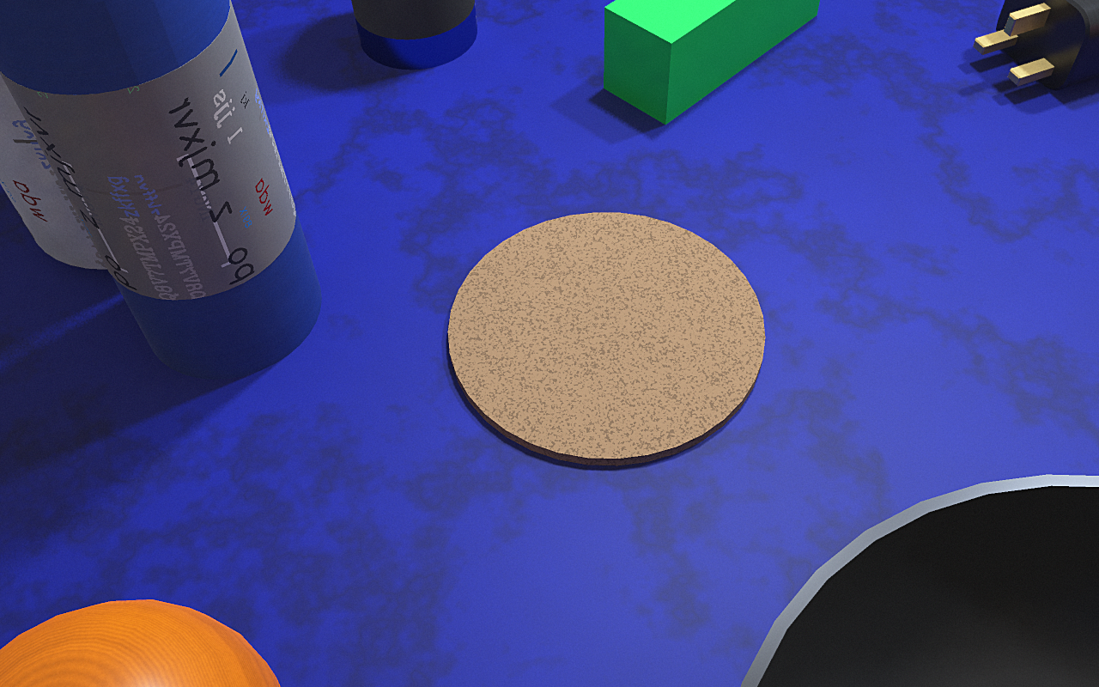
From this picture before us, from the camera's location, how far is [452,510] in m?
0.30

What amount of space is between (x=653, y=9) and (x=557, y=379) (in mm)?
157

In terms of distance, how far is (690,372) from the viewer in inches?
12.80

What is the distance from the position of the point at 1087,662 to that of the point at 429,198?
25.8cm

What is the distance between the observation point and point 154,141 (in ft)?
0.85

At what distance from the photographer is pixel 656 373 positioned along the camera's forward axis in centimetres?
32.5

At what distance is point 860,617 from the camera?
0.786 ft

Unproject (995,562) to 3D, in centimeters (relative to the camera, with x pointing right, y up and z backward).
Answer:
(10.8, -5.3, -24.8)

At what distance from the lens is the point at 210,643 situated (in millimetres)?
219

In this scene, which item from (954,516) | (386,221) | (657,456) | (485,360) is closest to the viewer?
(954,516)

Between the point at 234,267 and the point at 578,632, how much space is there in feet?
0.47

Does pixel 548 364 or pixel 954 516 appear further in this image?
pixel 548 364

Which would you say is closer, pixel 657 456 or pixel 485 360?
pixel 657 456

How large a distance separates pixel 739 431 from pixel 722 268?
0.211ft

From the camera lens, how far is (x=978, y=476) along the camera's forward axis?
0.995ft

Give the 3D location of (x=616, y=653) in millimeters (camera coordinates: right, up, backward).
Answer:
(18, -83, -273)

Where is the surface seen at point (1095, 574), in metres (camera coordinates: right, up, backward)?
(0.133, -0.056, -0.249)

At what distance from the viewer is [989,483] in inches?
9.30

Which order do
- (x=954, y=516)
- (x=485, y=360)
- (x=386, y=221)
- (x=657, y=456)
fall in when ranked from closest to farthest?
(x=954, y=516), (x=657, y=456), (x=485, y=360), (x=386, y=221)

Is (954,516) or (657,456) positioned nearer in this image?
(954,516)

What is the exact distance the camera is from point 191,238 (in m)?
0.28

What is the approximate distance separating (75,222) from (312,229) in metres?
0.08
